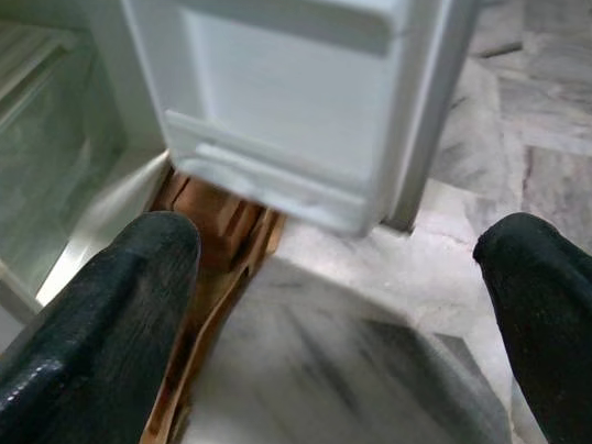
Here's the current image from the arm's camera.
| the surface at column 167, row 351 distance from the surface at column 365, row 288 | 86.4 cm |
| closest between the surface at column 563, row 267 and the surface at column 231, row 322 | the surface at column 563, row 267 |
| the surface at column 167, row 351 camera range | 8.3 cm |
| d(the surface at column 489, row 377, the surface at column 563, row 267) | 85.4 cm |
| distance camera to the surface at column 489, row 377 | 82.0 cm |
